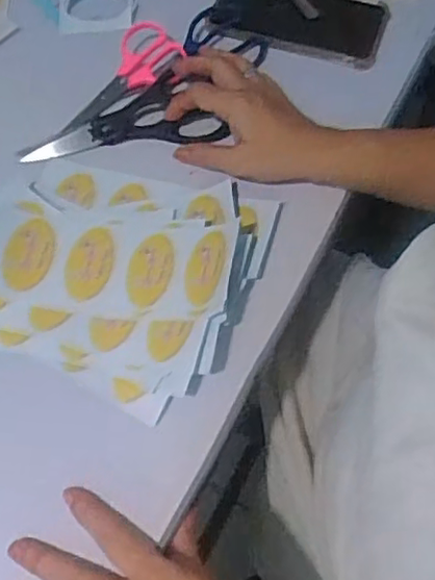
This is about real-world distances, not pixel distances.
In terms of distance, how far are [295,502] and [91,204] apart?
32.6cm

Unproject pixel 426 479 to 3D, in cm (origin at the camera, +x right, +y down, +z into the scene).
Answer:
(9.3, 8.3, 29.9)

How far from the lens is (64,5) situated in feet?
2.15

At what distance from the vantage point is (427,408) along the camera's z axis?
0.30 metres

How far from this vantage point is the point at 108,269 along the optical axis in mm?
529

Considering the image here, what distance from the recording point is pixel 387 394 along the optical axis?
337 millimetres

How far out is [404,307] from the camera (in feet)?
1.04

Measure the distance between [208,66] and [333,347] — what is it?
0.28 meters

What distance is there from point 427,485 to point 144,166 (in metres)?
0.37

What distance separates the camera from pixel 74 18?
655 millimetres

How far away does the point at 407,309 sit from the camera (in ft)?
1.04

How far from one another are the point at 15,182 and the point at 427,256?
0.36 meters

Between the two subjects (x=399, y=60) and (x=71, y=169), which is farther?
(x=399, y=60)

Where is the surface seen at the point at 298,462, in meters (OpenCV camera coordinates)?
(0.076, 0.159, 0.629)

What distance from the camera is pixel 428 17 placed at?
2.052ft

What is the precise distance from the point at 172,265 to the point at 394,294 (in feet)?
0.76

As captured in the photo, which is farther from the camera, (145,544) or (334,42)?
(334,42)

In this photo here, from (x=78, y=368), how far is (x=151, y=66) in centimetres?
28.0

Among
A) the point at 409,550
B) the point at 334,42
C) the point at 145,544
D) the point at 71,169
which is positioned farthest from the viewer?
the point at 334,42

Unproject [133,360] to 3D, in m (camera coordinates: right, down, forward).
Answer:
(-0.060, 0.050, 0.488)

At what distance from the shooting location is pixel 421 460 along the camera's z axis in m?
0.30

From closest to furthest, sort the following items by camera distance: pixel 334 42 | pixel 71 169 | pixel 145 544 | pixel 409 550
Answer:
pixel 409 550, pixel 145 544, pixel 71 169, pixel 334 42
